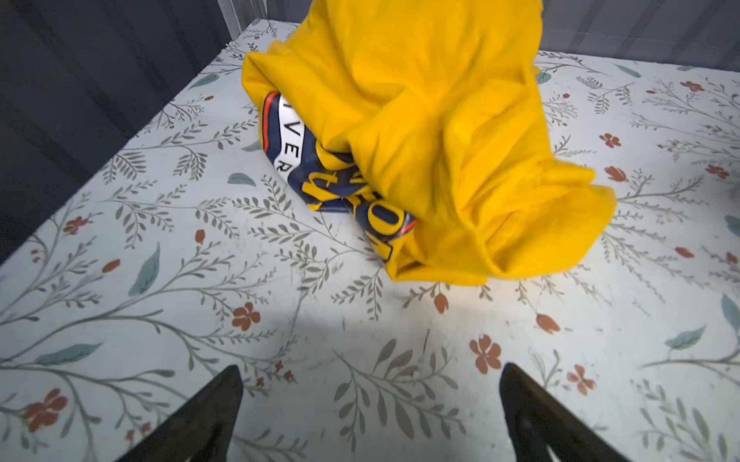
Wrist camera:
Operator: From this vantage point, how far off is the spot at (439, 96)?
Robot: 0.144 m
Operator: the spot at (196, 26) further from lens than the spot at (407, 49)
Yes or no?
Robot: Yes
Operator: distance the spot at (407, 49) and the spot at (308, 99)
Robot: 0.062 m
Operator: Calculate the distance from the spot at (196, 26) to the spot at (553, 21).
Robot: 0.431 m
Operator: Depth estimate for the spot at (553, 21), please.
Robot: 0.318 m
